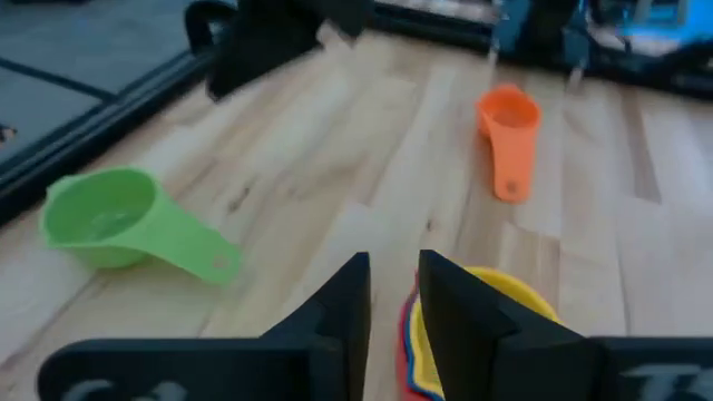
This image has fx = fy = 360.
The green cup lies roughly 0.259m from the fingertips.
